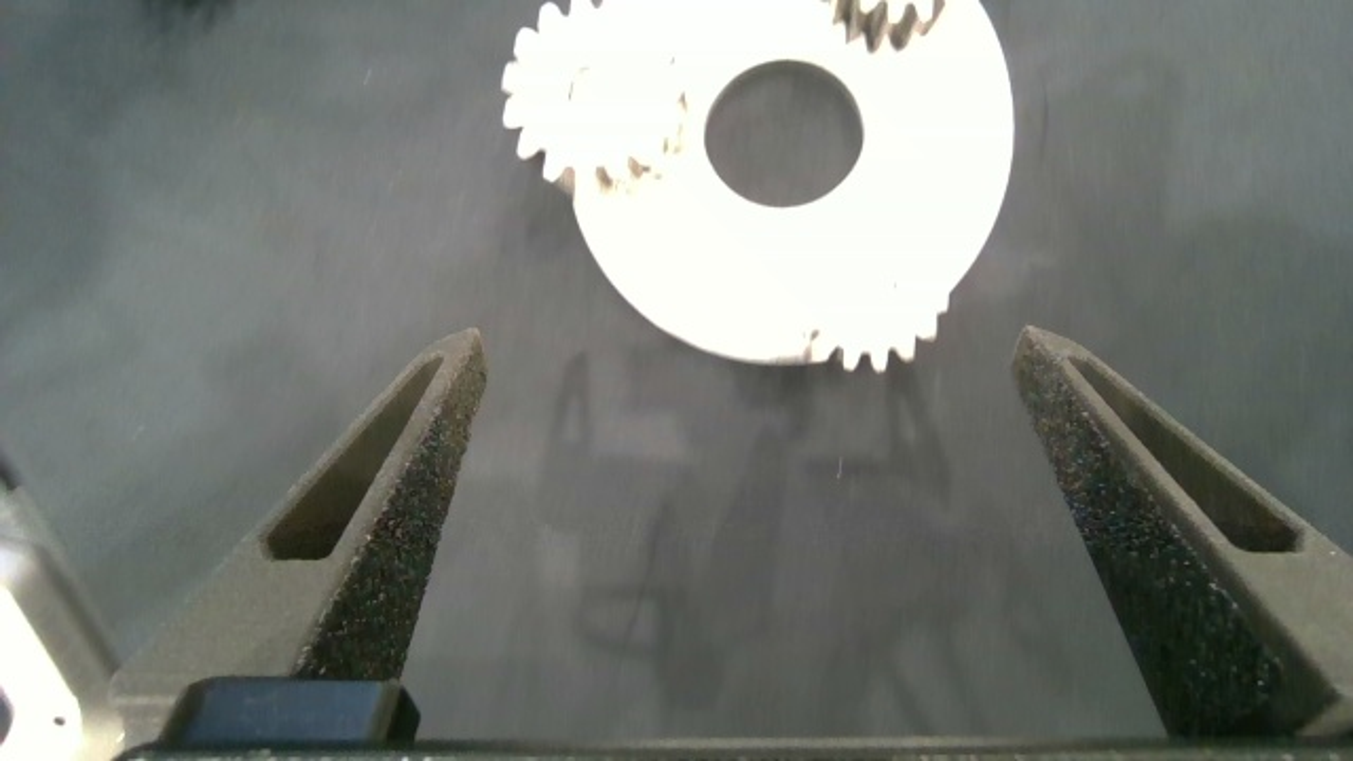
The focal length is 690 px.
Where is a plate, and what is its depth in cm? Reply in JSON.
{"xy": [888, 233], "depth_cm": 20.1}
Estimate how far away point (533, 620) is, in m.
0.236
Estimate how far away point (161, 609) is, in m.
0.249
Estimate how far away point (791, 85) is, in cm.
21.5
